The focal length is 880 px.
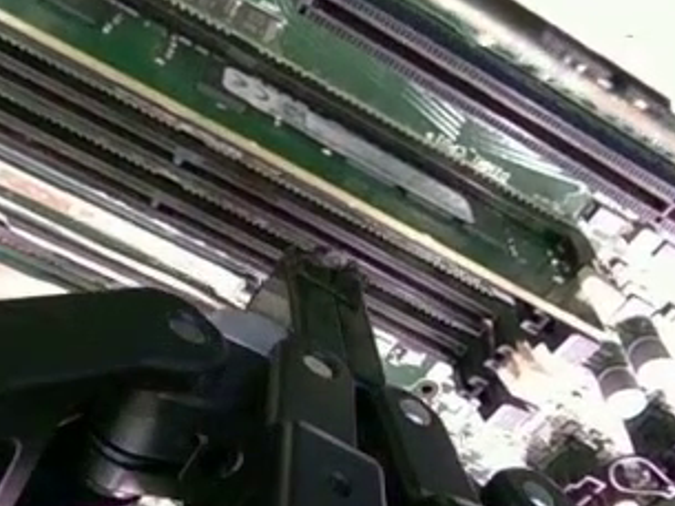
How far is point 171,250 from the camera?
6.87 inches

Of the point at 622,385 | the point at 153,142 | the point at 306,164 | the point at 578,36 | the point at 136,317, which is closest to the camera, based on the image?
the point at 578,36

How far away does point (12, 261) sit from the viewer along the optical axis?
0.169 metres

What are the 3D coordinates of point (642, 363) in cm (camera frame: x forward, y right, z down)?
(18.4, 6.2, 2.3)

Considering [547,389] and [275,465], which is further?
[547,389]

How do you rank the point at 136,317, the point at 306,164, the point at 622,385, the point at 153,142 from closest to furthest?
1. the point at 136,317
2. the point at 306,164
3. the point at 153,142
4. the point at 622,385

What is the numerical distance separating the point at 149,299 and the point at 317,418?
27 millimetres

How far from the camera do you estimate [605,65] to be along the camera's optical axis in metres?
0.088

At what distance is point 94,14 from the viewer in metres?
0.133

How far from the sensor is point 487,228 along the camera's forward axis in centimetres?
15.4

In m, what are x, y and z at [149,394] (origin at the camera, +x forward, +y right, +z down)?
(0.102, -0.022, 0.017)

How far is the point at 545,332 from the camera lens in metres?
0.170

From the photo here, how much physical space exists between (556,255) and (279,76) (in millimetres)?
60

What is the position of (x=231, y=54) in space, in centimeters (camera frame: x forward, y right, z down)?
(15.0, -1.8, -3.3)

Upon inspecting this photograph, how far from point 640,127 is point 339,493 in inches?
1.82

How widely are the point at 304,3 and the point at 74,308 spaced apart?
0.065 metres

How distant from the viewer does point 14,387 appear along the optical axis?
85 mm

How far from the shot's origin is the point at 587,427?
0.203 m

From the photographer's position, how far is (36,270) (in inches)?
6.74

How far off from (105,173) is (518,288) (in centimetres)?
7.8

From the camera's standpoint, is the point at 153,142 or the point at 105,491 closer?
the point at 105,491

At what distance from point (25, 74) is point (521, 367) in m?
0.106

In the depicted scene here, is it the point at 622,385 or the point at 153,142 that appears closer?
the point at 153,142
